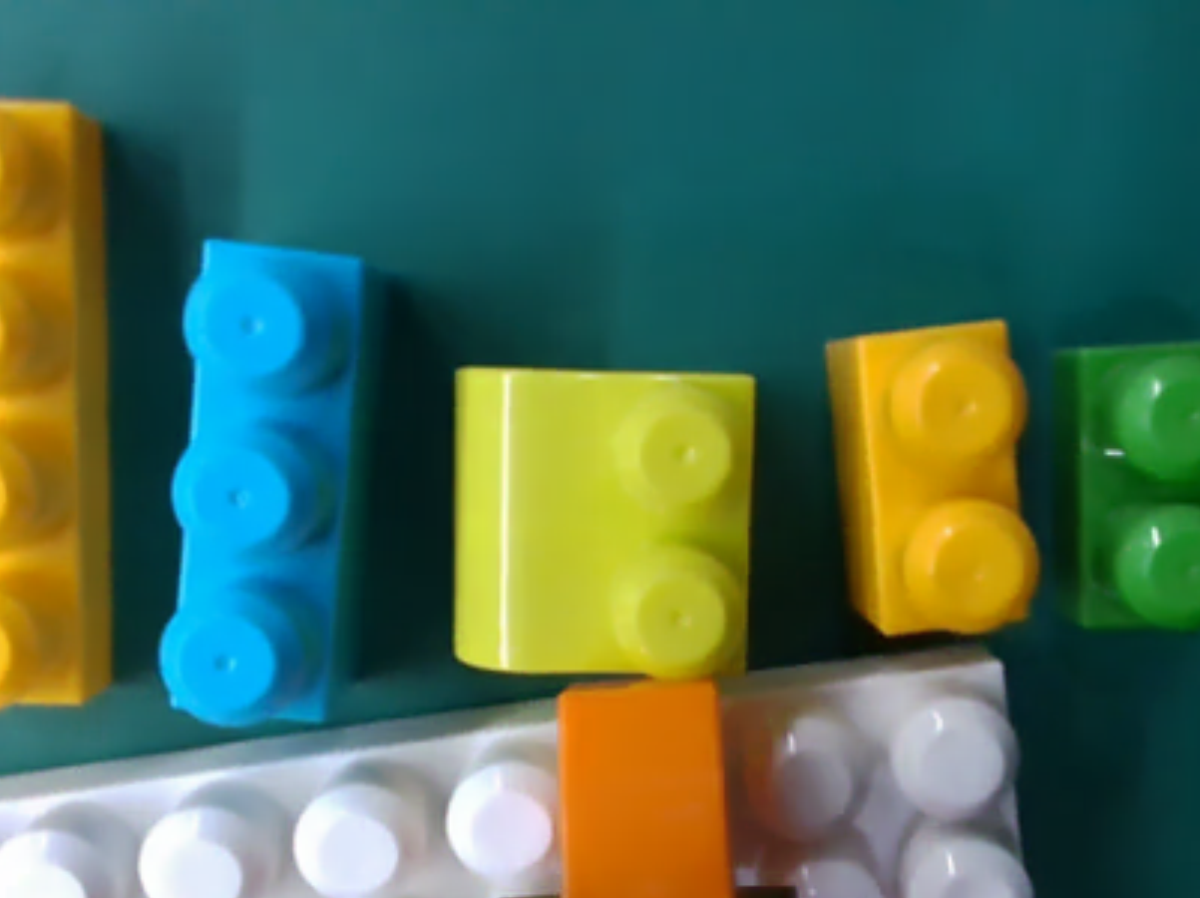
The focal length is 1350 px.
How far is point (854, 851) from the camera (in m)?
0.296
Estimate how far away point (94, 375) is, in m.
0.302
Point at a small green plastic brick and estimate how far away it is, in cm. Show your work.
Location: (1147, 393)
Edges: (1149, 345), (1149, 627)
Apparent size = 627 − 345 = 282 px
Real size ≈ 6.2 cm
Distance from the camera = focal length × real size / apparent size = 1350 × 6.2 / 282 = 29.7 cm
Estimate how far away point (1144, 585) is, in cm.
29.1
